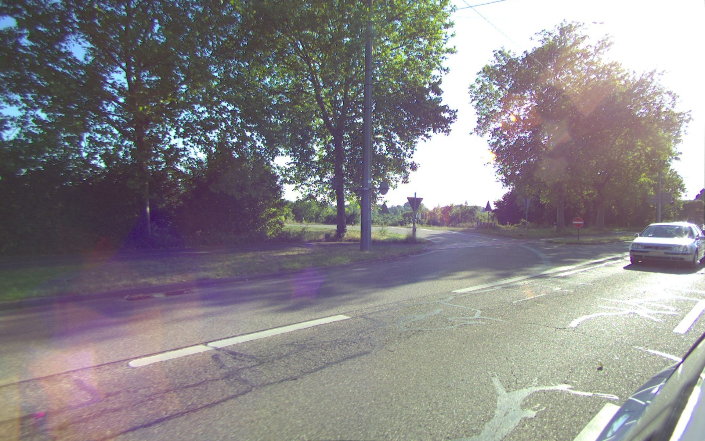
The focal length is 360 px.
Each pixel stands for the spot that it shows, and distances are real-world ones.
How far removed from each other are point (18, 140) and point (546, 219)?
2707 inches

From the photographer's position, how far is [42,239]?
13056 mm

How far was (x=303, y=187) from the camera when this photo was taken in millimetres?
25088

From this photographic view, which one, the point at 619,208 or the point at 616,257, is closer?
the point at 616,257

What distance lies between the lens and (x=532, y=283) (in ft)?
27.7

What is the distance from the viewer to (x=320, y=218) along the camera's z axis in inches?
2437

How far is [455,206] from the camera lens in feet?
214

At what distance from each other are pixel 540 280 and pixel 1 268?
13485mm

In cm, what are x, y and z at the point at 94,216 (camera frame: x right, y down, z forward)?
(-993, 1, 1429)

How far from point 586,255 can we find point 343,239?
41.3 feet

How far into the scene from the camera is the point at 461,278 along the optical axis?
29.7 ft

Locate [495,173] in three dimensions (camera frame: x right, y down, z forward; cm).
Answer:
(1588, -439, 3915)

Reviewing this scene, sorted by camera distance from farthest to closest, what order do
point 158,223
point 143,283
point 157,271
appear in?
point 158,223 → point 157,271 → point 143,283

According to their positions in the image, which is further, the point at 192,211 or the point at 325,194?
the point at 325,194

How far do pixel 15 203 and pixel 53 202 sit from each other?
3.54 feet

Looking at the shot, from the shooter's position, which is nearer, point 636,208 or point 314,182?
point 314,182

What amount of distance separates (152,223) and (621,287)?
18605 mm

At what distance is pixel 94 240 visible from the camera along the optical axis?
565 inches

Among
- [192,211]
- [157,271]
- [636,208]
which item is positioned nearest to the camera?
[157,271]

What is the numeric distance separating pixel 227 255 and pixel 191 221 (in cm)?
858

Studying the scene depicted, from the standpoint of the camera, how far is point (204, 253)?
14.1 m

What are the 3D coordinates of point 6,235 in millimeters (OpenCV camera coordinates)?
(-11421, 602, 12213)

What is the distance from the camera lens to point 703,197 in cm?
7419
